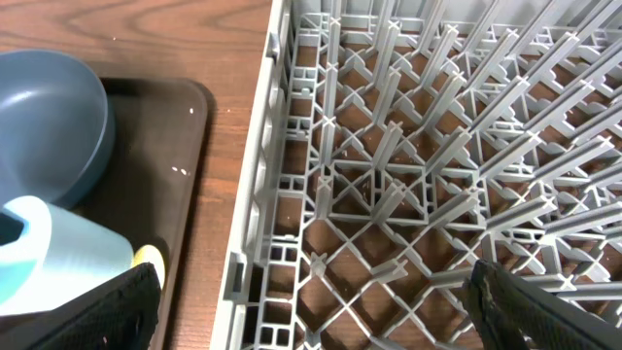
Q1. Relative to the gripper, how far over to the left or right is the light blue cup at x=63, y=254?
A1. 0.169 m left

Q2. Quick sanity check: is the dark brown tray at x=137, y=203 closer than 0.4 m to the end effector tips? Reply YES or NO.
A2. YES

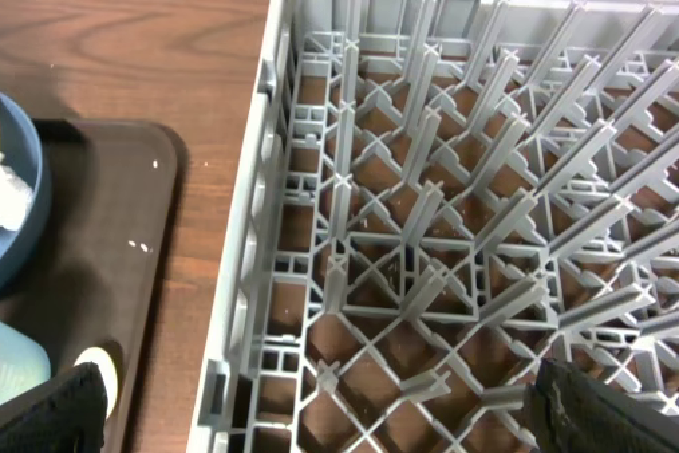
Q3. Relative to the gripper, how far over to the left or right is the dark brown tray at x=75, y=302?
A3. 0.173 m left

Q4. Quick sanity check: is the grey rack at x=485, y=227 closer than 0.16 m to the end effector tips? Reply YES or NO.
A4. NO

